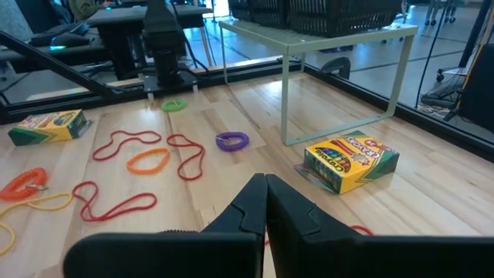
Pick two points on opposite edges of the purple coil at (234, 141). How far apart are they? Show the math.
Physical size ≈ 5.3 cm
Edge pixels: (216, 141), (248, 141)
Apparent size = 248 - 216 = 32 px
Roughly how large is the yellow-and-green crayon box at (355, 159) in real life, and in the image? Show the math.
Physical size ≈ 10.3 cm
Edge pixels: (316, 173), (390, 148)
Apparent size = √((390 - 316)² + (173 - 148)²) = 78 px
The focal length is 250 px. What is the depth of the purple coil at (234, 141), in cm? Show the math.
Depth = focal length × physical size / apparent size = 250 × 5.3 / 32 = 41.4 cm
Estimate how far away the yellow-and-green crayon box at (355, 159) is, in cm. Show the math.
Depth = focal length × physical size / apparent size = 250 × 10.3 / 78 = 33.0 cm
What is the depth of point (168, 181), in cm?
34.0
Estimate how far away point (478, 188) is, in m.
0.297
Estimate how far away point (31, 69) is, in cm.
84.0
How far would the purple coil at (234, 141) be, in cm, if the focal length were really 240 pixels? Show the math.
Depth = focal length × physical size / apparent size = 240 × 5.3 / 32 = 39.8 cm
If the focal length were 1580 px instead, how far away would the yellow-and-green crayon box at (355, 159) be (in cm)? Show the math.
Depth = focal length × physical size / apparent size = 1580 × 10.3 / 78 = 208.6 cm
